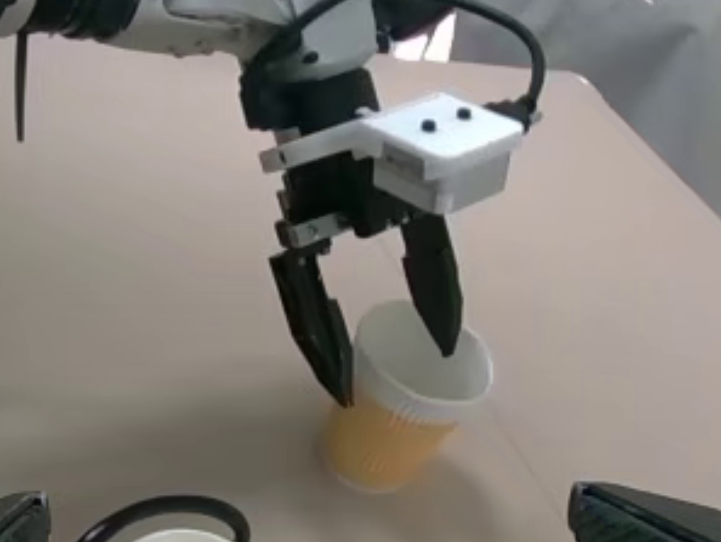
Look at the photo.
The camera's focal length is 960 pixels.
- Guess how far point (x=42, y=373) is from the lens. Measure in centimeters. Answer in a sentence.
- The z-distance from the camera to point (x=42, y=373) is 46.8 cm.
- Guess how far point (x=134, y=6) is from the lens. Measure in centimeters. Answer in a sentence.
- The z-distance from the camera to point (x=134, y=6) is 36.1 cm.
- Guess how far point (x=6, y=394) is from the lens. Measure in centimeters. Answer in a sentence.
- The z-distance from the camera to point (x=6, y=394) is 44.8 cm.
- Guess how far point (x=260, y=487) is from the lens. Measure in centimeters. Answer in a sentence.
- The z-distance from the camera to point (x=260, y=487) is 46.8 cm.
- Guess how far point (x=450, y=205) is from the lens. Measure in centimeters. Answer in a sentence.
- The z-distance from the camera to point (x=450, y=205) is 38.2 cm.
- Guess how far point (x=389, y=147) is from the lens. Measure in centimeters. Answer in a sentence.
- The z-distance from the camera to point (x=389, y=147) is 38.8 cm.
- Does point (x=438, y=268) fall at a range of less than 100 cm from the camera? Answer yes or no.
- yes
